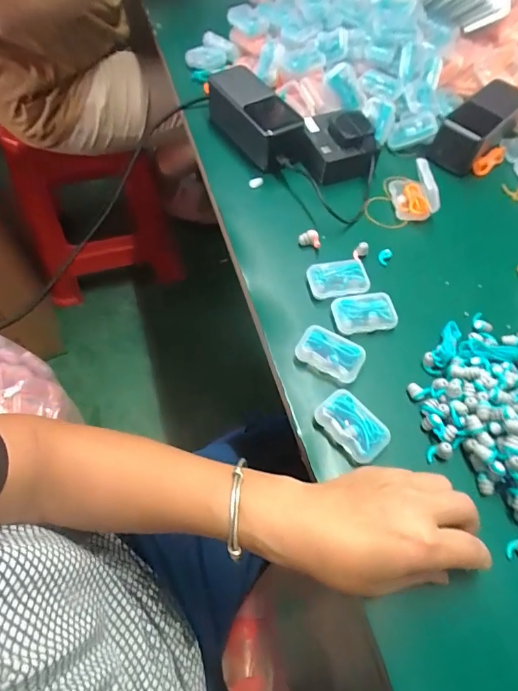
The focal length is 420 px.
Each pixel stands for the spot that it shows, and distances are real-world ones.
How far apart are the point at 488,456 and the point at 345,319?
15.3 cm

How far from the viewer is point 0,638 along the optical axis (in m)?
0.218

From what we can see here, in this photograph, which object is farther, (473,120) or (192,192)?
(192,192)

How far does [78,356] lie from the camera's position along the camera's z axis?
3.992ft

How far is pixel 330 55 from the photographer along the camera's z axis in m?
0.509

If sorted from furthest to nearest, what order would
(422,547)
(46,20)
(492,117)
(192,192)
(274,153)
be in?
(192,192), (46,20), (492,117), (274,153), (422,547)

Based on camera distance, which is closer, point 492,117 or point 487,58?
point 492,117

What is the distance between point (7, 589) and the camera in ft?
0.752

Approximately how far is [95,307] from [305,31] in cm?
96.4

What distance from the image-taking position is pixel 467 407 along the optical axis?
0.330 meters

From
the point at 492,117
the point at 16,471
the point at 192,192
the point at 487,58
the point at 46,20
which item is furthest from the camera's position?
the point at 192,192

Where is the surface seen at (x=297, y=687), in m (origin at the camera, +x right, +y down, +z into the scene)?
(0.044, 0.385, 0.475)

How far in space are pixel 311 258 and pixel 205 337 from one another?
76.0 cm

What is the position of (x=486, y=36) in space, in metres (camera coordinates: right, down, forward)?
(0.314, -0.427, 0.583)

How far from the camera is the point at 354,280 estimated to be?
0.393 meters

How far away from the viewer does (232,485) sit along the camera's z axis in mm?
272

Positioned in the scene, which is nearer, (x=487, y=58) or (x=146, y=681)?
(x=146, y=681)

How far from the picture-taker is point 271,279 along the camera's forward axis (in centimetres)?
41.4

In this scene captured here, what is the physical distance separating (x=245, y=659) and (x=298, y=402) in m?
0.317

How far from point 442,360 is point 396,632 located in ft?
0.687

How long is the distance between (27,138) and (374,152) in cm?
72.2

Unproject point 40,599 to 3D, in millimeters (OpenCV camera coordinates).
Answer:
(-128, 149, 248)

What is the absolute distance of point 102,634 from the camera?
28.4 cm
